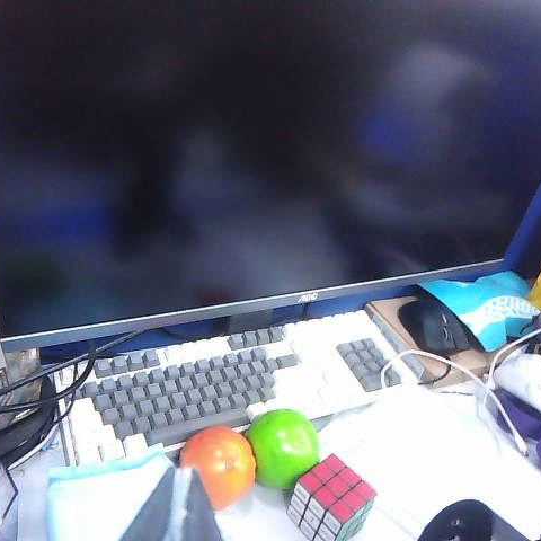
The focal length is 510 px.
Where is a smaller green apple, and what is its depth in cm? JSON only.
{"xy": [283, 438], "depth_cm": 51.5}
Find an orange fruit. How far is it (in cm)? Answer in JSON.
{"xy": [220, 453], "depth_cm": 49.3}
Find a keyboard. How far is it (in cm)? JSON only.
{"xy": [145, 399], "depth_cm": 57.0}
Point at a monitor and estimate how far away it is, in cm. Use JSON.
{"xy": [191, 160], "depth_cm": 39.9}
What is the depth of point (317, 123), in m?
0.429
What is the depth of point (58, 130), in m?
0.344
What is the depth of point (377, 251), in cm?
56.2
